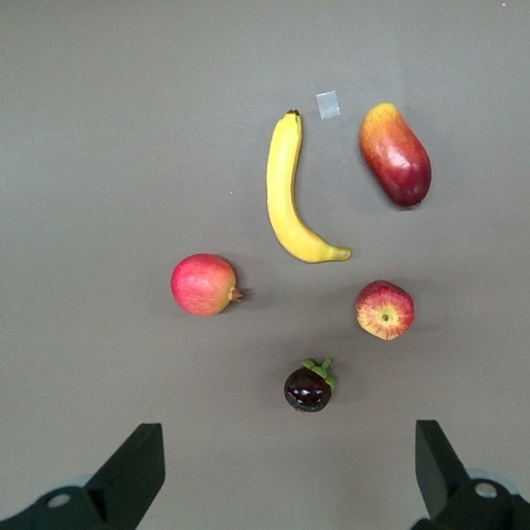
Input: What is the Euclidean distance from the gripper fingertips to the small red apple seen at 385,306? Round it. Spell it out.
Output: fourteen inches
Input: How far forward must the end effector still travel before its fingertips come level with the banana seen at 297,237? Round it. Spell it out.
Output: fourteen inches
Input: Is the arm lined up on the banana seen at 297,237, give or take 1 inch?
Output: no
